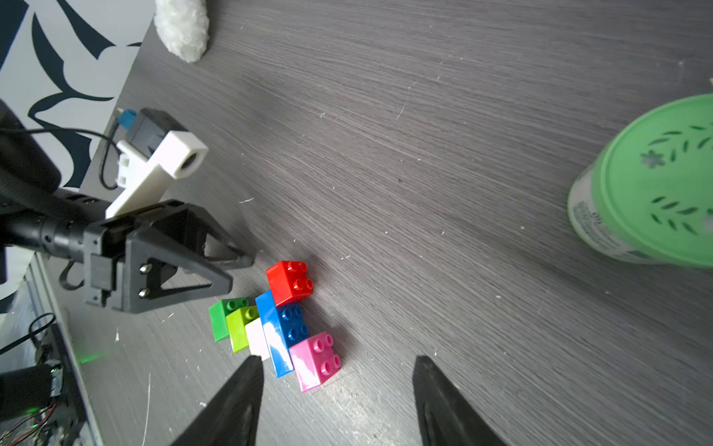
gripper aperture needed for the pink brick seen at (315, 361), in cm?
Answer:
~3.3cm.
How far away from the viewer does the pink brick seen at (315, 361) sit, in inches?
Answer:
~7.4in.
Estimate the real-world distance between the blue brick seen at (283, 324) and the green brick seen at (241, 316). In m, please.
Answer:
~0.041m.
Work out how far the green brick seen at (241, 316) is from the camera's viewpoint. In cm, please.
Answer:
~22.0cm.
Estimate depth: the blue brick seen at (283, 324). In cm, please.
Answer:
~20.9cm.
